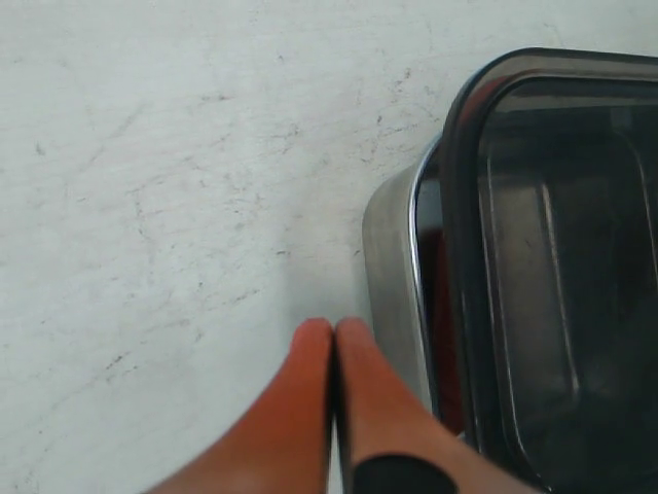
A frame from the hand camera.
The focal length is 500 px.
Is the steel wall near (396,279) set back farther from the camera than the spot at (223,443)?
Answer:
Yep.
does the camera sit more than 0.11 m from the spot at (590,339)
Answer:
Yep.
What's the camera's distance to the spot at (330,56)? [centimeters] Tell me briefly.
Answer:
The spot at (330,56) is at a depth of 22.4 cm.
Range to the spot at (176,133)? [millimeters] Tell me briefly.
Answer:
The distance from the camera to the spot at (176,133) is 196 mm.
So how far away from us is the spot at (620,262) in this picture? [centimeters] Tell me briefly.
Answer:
Measured from the camera, the spot at (620,262) is 23.1 cm away.
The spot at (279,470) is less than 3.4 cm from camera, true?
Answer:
Nope.
